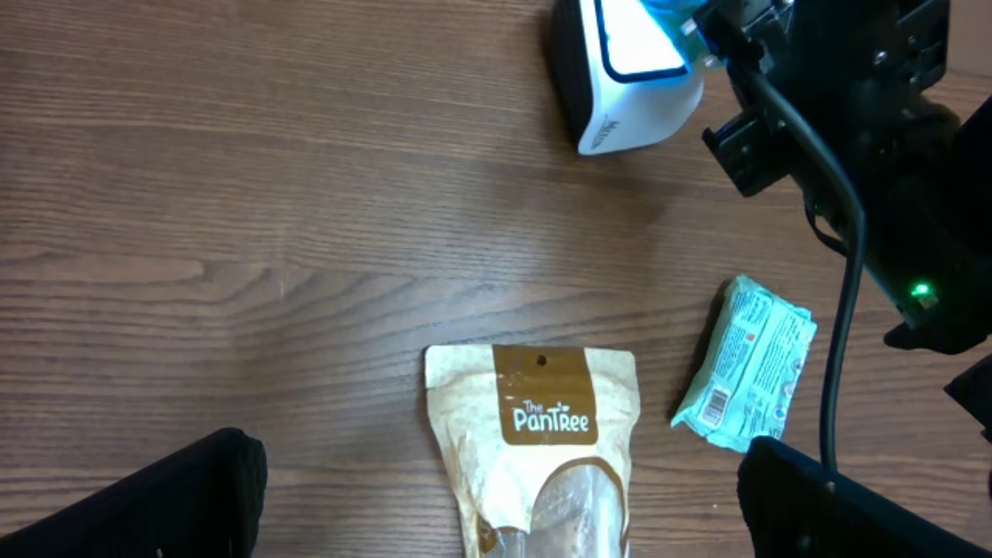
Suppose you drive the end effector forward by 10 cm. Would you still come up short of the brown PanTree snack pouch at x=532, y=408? Yep.
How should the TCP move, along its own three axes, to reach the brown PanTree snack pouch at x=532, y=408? Move 2.2 cm to the right, 13.8 cm down and 17.7 cm forward.
